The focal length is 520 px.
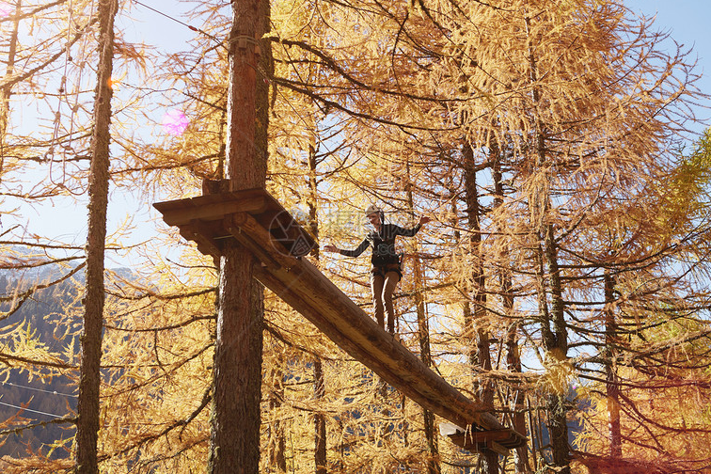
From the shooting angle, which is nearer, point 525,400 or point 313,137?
point 525,400

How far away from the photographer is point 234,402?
4336 millimetres

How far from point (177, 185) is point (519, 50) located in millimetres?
6287

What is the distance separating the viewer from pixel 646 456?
11.1 metres

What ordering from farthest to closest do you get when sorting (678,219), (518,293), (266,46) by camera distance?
(678,219)
(518,293)
(266,46)

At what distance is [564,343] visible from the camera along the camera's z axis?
747 centimetres

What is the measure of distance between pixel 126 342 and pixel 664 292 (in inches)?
359

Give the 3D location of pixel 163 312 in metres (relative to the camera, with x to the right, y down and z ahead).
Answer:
(-3.30, 1.30, 8.81)

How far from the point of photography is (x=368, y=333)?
18.0 feet

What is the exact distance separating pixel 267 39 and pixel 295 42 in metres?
0.42

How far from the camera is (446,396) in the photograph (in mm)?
6611

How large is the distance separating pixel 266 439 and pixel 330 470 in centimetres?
180

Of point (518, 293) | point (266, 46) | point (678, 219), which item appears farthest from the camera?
point (678, 219)

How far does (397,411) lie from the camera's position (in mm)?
10383

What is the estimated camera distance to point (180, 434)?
7859 mm

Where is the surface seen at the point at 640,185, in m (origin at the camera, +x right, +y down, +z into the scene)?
(4.60, -0.83, 8.49)

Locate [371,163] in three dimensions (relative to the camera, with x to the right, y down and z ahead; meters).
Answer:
(0.36, -1.64, 11.53)

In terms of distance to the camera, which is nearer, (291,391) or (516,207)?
(516,207)

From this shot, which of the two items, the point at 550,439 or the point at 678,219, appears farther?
the point at 678,219

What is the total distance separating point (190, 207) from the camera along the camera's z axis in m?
4.49

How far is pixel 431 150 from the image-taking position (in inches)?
445

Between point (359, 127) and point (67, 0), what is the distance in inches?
198

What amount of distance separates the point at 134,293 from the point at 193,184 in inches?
87.8
